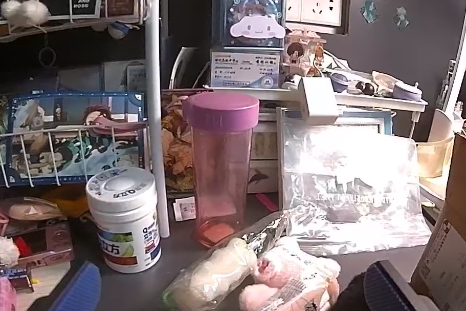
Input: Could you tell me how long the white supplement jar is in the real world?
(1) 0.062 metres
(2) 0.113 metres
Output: 2
